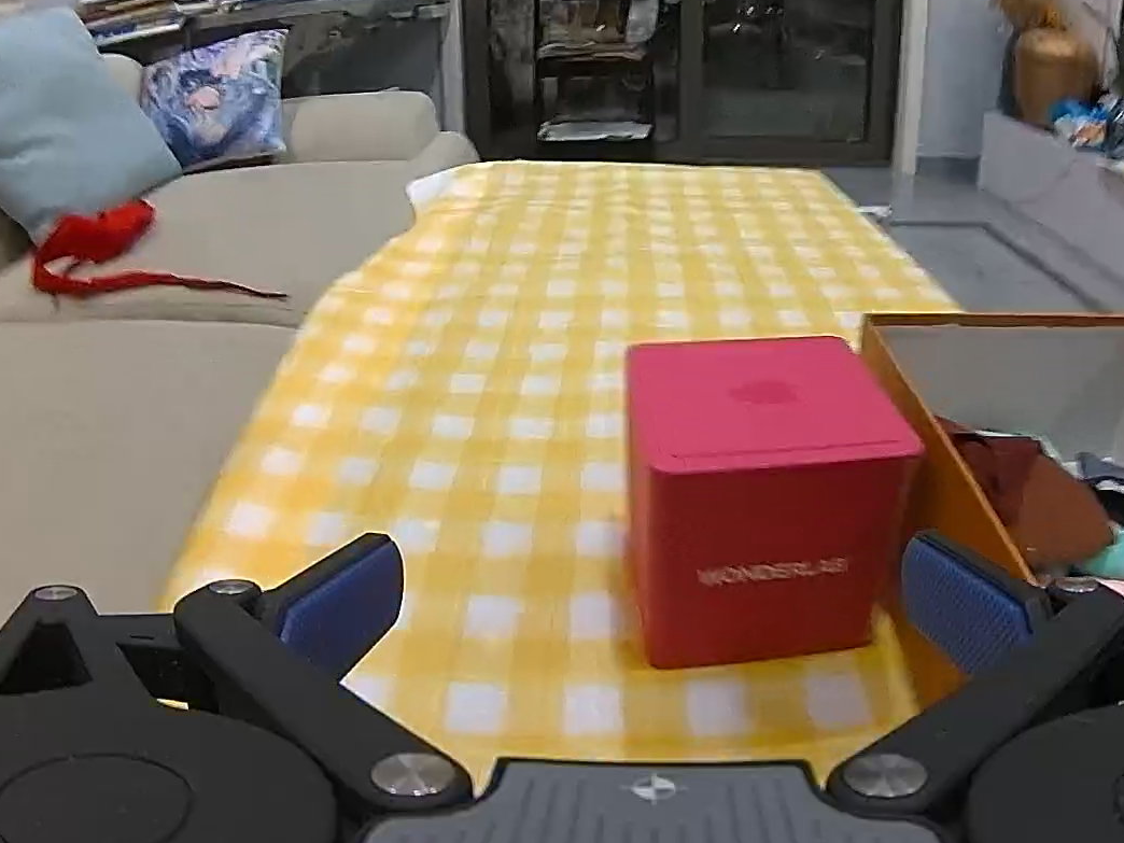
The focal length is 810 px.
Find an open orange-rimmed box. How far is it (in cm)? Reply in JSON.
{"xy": [1123, 384], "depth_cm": 48.2}
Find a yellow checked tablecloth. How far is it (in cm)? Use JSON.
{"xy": [476, 384], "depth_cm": 61.2}
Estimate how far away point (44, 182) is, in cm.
90.5
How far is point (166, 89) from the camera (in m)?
1.334
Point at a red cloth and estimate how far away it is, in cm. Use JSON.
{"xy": [100, 244], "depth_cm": 82.5}
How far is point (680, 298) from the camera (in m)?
0.771
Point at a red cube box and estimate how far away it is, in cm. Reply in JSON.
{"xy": [761, 492], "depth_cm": 32.0}
